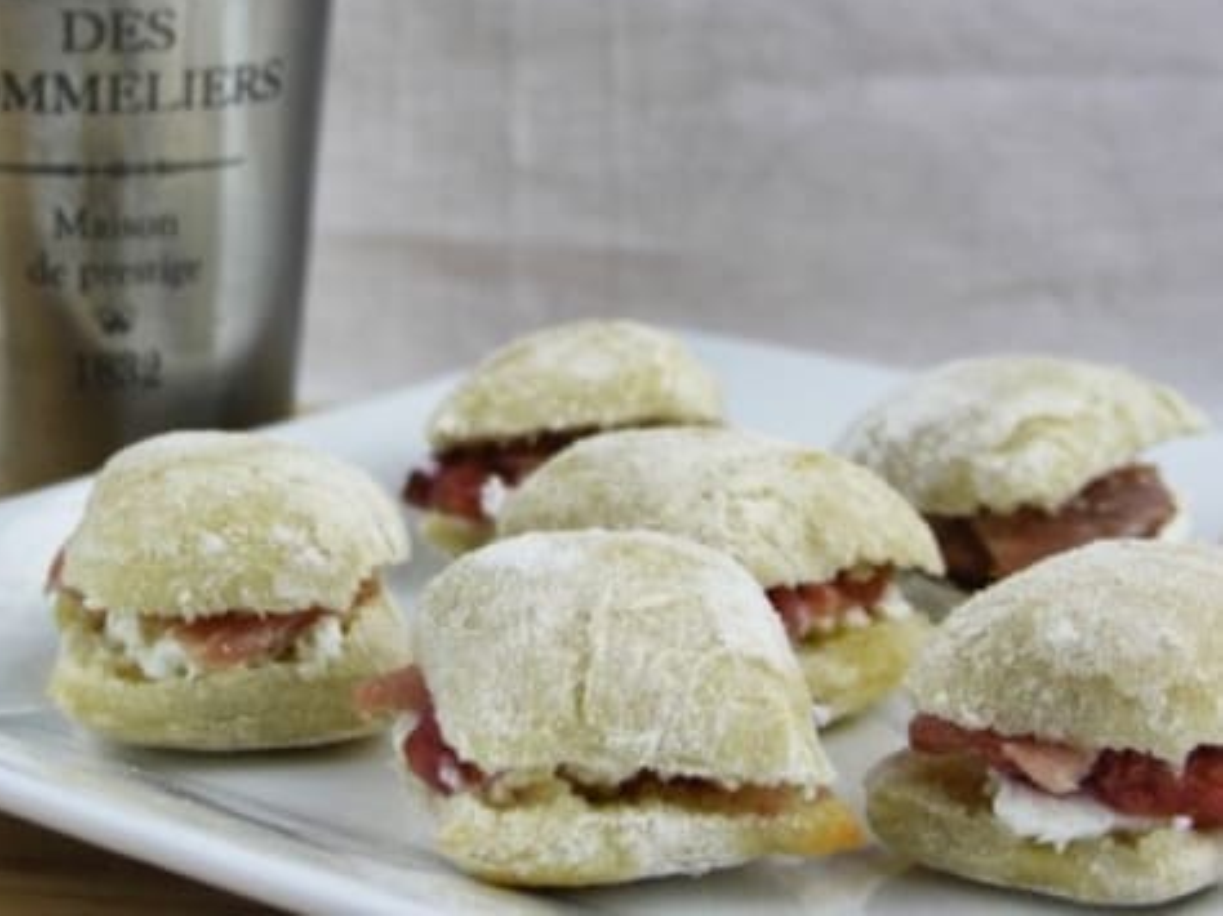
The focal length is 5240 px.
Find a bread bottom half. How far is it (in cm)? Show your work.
Location: (623, 834)
Opposite edges: (437, 839), (860, 834)
Apparent span = √((860 - 437)² + (839 - 834)²) = 423 px
Real span ≈ 5.3 cm
Distance = focal length × real span / apparent span = 5240 × 5.3 / 423 = 65.7 cm
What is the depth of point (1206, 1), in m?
0.99
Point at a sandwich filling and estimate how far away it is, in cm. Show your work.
Location: (543, 785)
Opposite edges: (357, 703), (852, 842)
Apparent span = √((852 - 357)² + (842 - 703)²) = 514 px
Real span ≈ 6.6 cm
Distance = focal length × real span / apparent span = 5240 × 6.6 / 514 = 67.3 cm
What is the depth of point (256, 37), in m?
0.85
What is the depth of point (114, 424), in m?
0.86
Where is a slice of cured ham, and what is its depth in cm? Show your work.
Location: (1059, 527)
Opposite edges: (945, 558), (1170, 491)
Apparent span = √((1170 - 945)² + (558 - 491)²) = 235 px
Real span ≈ 3.5 cm
Distance = focal length × real span / apparent span = 5240 × 3.5 / 235 = 78.0 cm
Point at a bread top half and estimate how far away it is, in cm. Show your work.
Location: (728, 499)
Opposite edges: (532, 473), (930, 530)
Apparent span = √((930 - 532)² + (530 - 473)²) = 402 px
Real span ≈ 5.6 cm
Distance = focal length × real span / apparent span = 5240 × 5.6 / 402 = 73.0 cm
